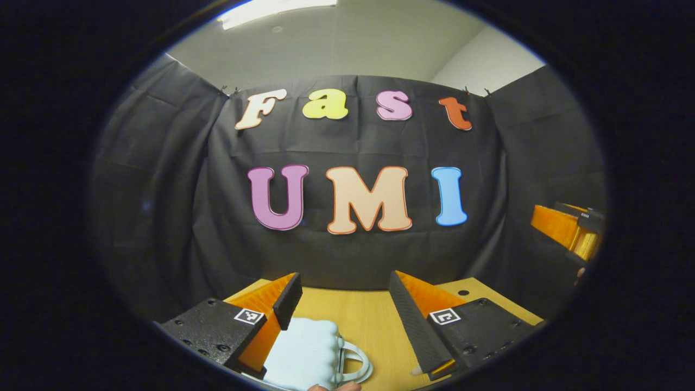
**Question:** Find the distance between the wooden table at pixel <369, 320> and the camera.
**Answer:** roughly 433 millimetres

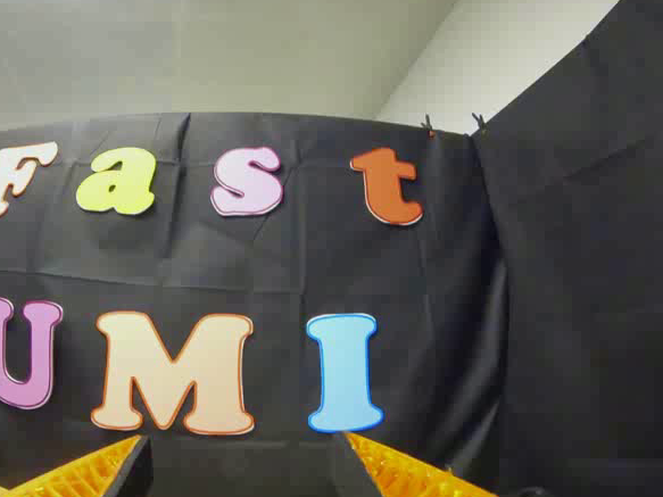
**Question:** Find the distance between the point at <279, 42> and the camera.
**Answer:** roughly 2024 millimetres

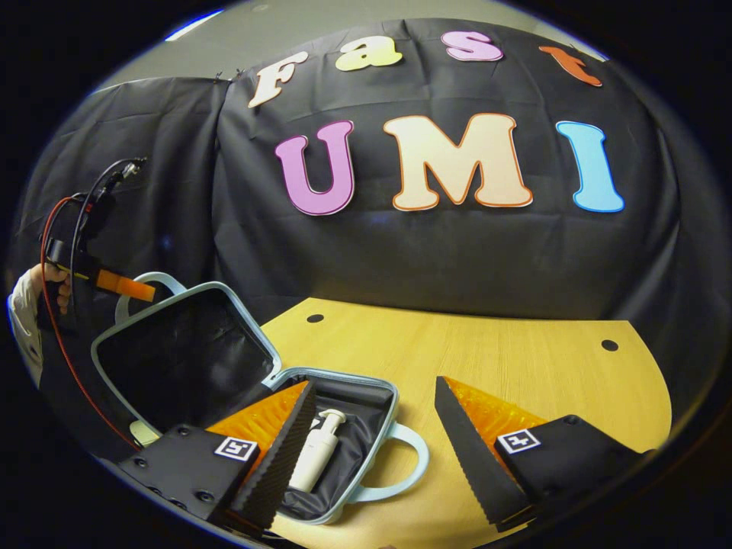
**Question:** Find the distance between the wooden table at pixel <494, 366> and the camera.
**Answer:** roughly 447 millimetres

